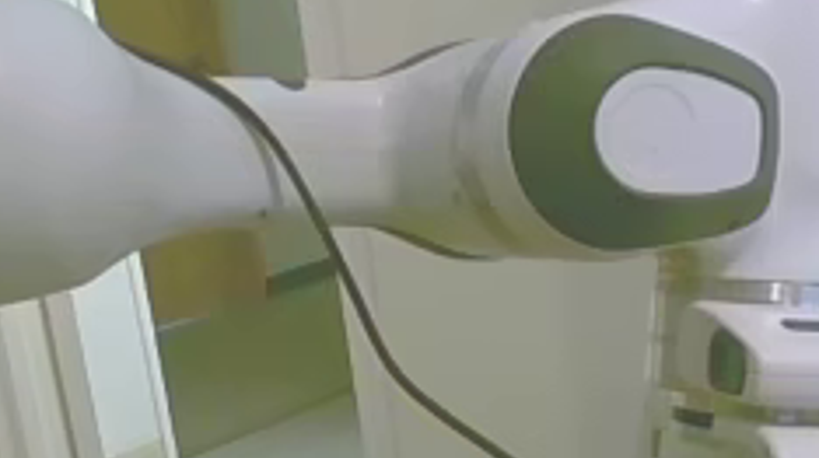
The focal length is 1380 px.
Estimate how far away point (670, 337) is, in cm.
56.1
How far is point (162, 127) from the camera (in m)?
0.50
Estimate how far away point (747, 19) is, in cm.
52.5
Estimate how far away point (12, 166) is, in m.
0.41
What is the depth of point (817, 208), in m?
0.54
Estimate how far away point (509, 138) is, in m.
0.49
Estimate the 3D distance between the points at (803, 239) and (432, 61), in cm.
17.3
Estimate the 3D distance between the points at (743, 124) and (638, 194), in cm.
5.1
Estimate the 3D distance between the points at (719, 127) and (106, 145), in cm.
21.7
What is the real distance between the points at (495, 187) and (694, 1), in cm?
10.4
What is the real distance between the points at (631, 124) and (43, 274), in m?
0.21
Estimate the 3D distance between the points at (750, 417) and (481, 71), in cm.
16.5
